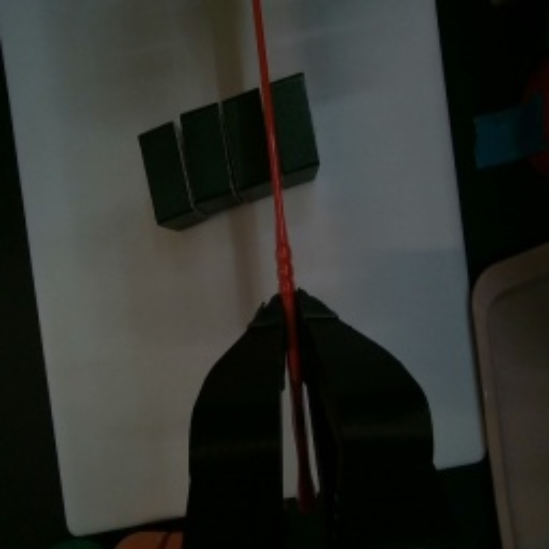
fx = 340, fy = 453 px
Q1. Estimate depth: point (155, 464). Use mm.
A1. 224 millimeters

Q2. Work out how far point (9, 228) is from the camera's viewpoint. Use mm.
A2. 222 millimeters

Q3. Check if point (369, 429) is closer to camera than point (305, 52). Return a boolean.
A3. true

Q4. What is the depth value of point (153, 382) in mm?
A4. 223 millimeters

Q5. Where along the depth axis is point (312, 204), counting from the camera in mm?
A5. 218 millimeters

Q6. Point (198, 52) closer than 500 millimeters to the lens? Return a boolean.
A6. true

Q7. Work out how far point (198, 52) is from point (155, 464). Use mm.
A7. 205 millimeters

